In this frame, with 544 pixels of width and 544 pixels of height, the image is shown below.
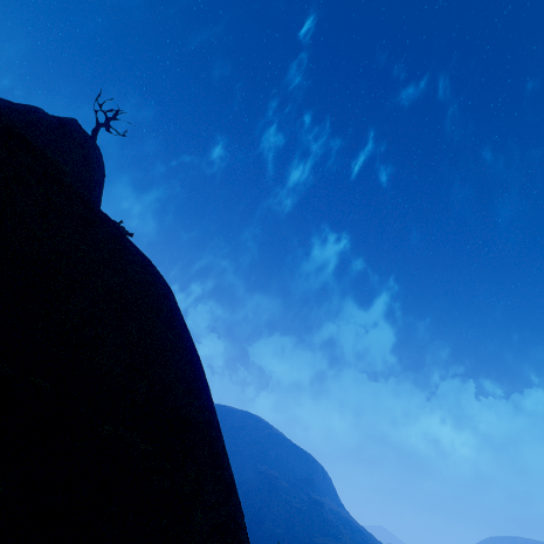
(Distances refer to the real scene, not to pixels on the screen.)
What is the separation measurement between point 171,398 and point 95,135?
21.7m

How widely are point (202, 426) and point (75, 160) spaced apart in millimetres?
16251

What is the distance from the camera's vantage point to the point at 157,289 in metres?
14.3

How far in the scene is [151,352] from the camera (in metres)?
12.5

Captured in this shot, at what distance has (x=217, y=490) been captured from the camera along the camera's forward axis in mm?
10081

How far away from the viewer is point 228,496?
10360mm

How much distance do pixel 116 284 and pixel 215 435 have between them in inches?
243

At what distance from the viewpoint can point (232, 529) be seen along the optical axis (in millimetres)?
9647

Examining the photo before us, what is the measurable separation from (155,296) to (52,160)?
568 centimetres

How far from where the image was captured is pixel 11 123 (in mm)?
12393

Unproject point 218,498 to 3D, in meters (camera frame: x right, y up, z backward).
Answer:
(-1.46, -6.27, -9.88)

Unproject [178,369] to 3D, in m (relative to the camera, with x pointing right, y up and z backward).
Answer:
(-3.24, -3.47, -13.02)

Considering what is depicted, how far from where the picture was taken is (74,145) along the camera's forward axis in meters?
21.7

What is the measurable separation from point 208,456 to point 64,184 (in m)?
10.3

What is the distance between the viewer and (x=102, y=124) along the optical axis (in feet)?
87.9

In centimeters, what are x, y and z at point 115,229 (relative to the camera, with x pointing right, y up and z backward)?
(-615, 156, -1529)

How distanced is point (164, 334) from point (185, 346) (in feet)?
3.32

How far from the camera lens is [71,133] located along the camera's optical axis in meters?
22.0
